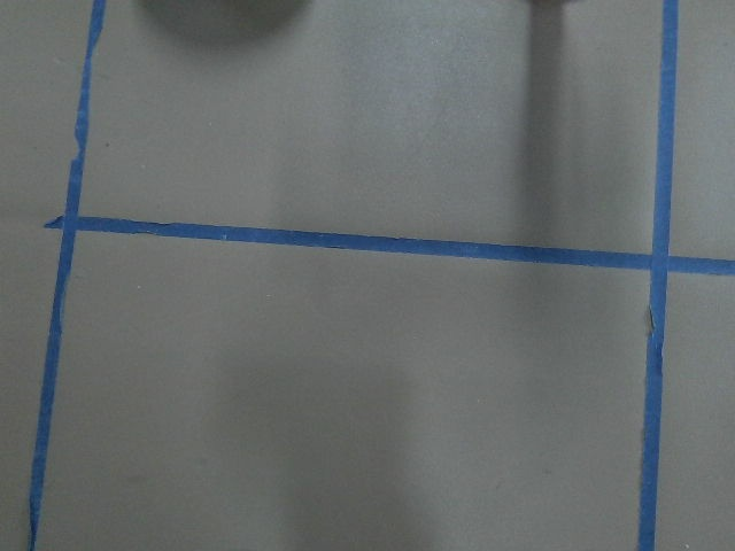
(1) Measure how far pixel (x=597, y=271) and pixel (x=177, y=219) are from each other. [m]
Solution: about 0.278 meters
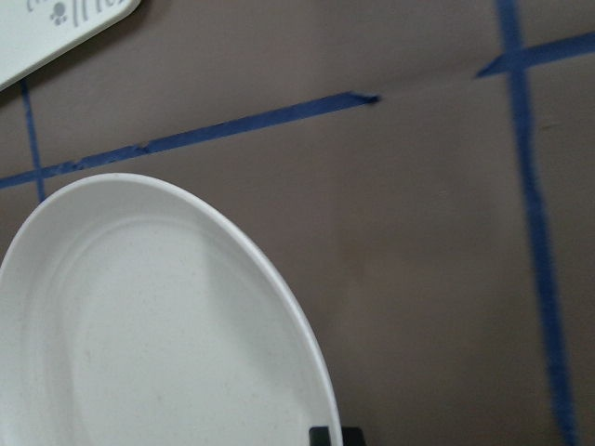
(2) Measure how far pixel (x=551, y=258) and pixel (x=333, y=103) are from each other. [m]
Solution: about 0.148 meters
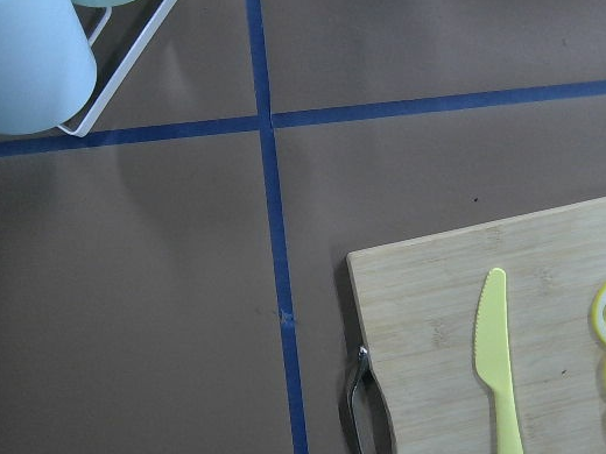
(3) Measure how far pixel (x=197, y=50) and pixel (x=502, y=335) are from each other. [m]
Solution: about 0.276 meters
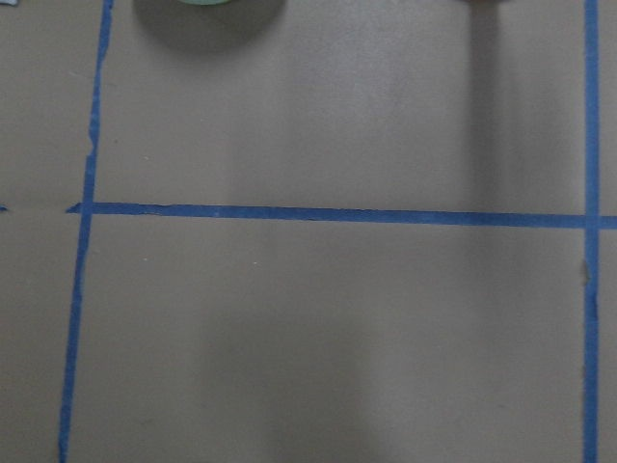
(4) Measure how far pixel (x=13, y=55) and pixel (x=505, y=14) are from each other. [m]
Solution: about 0.411 meters
